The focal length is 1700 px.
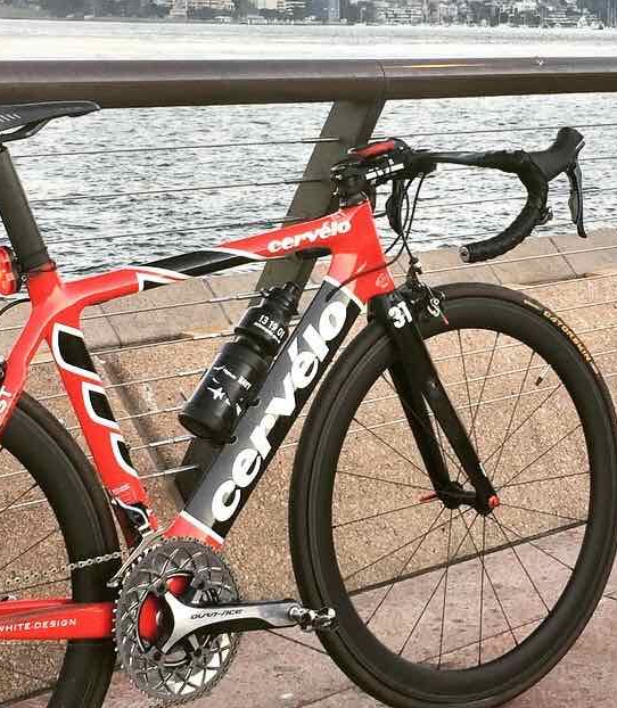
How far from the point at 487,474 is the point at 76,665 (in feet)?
2.69

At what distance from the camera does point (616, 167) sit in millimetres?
36416

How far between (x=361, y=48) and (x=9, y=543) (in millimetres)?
64418

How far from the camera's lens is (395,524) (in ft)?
10.8

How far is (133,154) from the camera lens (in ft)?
9.68

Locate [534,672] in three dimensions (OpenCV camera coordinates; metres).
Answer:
(0.36, 0.51, 2.73)

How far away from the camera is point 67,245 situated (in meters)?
25.6

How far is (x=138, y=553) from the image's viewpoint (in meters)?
2.26

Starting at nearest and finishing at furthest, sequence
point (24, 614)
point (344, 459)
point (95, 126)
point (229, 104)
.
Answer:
point (24, 614) → point (229, 104) → point (344, 459) → point (95, 126)

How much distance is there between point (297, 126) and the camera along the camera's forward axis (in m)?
47.0

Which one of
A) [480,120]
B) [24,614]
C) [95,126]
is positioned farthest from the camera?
[95,126]

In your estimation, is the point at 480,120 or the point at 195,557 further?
the point at 480,120

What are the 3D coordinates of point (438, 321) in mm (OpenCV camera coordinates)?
(197, -49, 2573)

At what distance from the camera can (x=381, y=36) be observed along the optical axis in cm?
6551

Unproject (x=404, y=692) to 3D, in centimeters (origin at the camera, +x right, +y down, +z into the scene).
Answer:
(15, 51, 259)

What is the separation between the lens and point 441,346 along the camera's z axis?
266 centimetres

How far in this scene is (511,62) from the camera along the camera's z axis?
3.05 m

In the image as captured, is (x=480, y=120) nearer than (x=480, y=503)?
No

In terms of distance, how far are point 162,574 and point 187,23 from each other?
209 feet

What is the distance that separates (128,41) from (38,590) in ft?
230

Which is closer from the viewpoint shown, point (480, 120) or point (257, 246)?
point (257, 246)

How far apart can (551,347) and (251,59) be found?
68 cm

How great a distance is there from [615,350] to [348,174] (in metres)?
1.63
